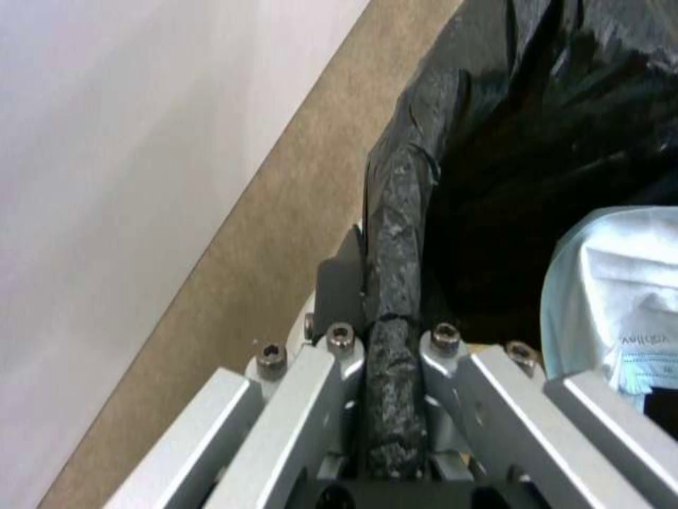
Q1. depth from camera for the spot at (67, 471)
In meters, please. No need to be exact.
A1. 0.36

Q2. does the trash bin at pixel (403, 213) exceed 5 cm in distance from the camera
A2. yes

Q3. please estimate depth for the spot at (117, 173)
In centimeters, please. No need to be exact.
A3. 25

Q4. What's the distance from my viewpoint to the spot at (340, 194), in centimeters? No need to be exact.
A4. 53

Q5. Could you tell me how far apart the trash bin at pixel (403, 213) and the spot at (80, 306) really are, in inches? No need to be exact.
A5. 11

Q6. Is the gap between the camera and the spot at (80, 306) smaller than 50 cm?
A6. yes

